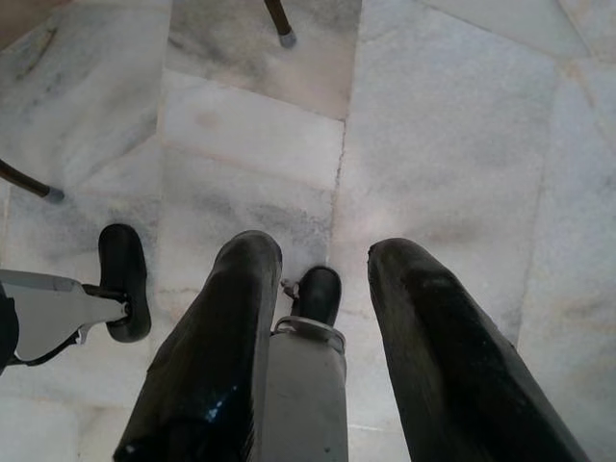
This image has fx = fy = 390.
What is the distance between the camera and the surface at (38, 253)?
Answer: 65.8 centimetres, roughly.
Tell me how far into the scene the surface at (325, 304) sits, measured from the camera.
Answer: It's about 59.7 centimetres away.
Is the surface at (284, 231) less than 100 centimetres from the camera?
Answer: Yep.
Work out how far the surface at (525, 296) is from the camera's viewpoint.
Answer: 63.2 centimetres, roughly.
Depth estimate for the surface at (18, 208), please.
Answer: About 65.6 centimetres.
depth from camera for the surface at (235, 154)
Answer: The surface at (235, 154) sits about 63.8 centimetres away.
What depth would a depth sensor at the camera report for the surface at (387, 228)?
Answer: About 63.1 centimetres from the camera.
